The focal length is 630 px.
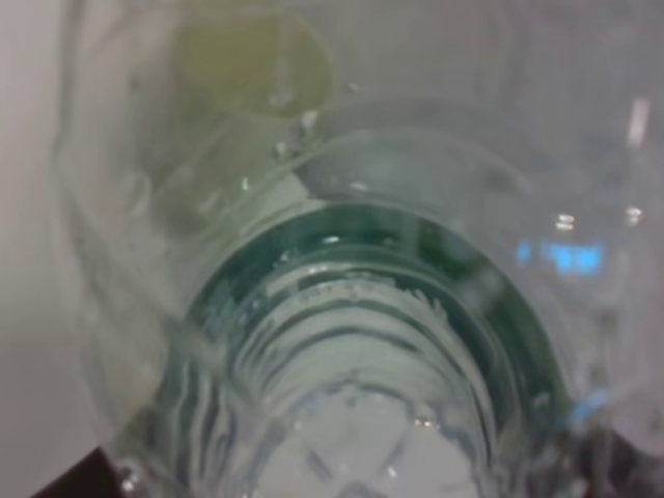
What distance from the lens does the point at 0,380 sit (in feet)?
0.96

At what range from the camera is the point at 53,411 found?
0.30 m

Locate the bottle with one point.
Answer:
(363,311)

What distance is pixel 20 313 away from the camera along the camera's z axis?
31.0cm

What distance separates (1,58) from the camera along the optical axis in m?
0.35

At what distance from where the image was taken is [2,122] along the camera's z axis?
1.124 ft

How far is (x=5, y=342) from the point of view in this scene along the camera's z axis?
0.30 meters
